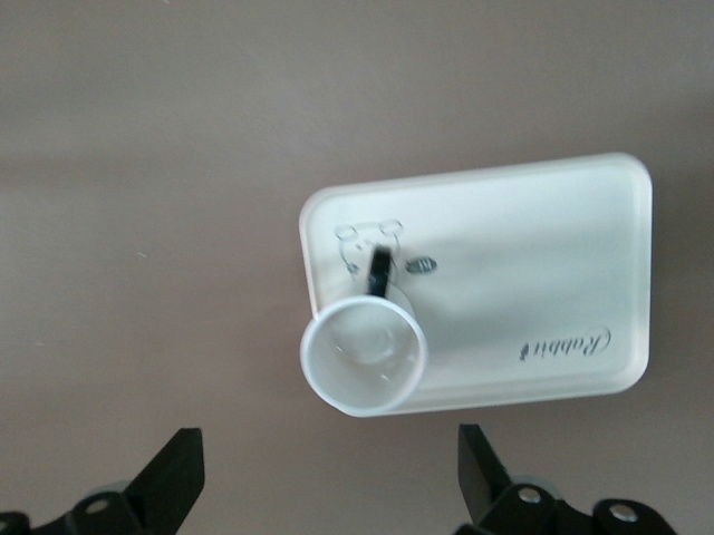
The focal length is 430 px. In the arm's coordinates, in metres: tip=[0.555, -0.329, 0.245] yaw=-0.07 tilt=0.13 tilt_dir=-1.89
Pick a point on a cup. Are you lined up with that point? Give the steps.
Cup: pixel (364, 354)
Where the gripper would land: (357, 283)
Gap right in the picture ≈ 0.005 m
Gap up in the picture ≈ -0.071 m
Picture right, in the arm's axes = (cos(yaw), sin(yaw)) = (cos(-0.07), sin(-0.07)) = (0.998, -0.070)
Picture up, in the arm's axes = (-sin(yaw), cos(yaw)) = (0.070, 0.998)
Move = gap right · picture right + gap up · picture up = 0.005 · (0.998, -0.070) + (-0.071) · (0.070, 0.998) = (0.000, -0.071) m
New position = tip + move = (0.555, -0.329) + (0.000, -0.071) = (0.555, -0.400) m
Distance to move = √(0.000² + (-0.071)²) = 0.071 m
Lined up (within 0.02 m)? 0.071 ≥ 0.02, so no
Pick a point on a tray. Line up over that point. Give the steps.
Tray: pixel (536, 279)
Where the gripper would land: (357, 283)
Gap right in the picture ≈ 0.164 m
Gap up in the picture ≈ 0.000 m
Picture right, in the arm's axes = (cos(yaw), sin(yaw)) = (cos(-0.07), sin(-0.07)) = (0.998, -0.070)
Picture up, in the arm's axes = (-sin(yaw), cos(yaw)) = (0.070, 0.998)
Move = gap right · picture right + gap up · picture up = 0.164 · (0.998, -0.070) + 0.000 · (0.070, 0.998) = (0.164, -0.011) m
New position = tip + move = (0.555, -0.329) + (0.164, -0.011) = (0.719, -0.340) m
Distance to move = √(0.164² + (-0.011)²) = 0.164 m
Already lined up (within 0.02 m)? 0.164 ≥ 0.02, so no
